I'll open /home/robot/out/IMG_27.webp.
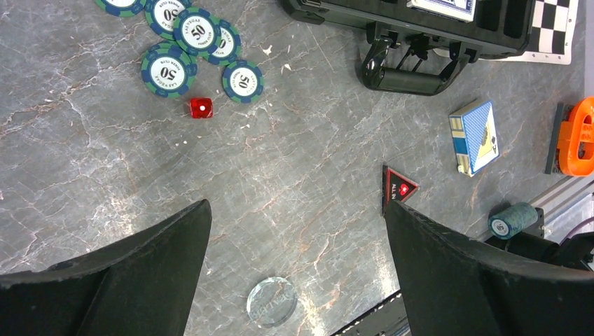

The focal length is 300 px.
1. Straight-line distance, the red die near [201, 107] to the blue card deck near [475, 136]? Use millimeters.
roughly 363 mm
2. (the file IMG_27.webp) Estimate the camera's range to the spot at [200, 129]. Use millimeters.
roughly 279 mm
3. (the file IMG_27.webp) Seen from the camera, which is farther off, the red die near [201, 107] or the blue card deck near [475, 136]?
the blue card deck
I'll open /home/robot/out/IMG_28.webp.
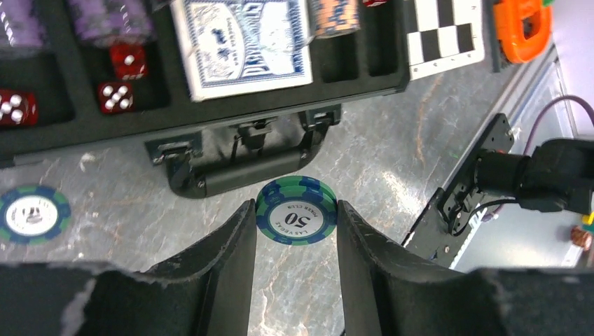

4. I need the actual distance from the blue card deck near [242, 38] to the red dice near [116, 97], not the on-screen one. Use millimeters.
roughly 87 mm
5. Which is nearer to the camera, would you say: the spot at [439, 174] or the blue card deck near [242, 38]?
the blue card deck near [242, 38]
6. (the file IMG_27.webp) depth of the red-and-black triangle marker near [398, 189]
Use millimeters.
roughly 389 mm
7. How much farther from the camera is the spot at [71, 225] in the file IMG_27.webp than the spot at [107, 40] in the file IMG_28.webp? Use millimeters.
81 mm
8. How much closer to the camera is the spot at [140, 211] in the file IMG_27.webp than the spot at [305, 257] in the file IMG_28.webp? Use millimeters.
59 mm
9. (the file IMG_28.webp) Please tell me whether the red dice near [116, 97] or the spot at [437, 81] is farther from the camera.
the spot at [437, 81]
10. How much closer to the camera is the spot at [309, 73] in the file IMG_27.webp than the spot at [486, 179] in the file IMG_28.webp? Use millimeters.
117 mm
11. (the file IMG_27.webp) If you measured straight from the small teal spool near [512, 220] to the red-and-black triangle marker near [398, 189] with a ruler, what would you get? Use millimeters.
roughly 231 mm
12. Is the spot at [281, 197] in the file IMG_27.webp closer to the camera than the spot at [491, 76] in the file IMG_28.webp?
yes
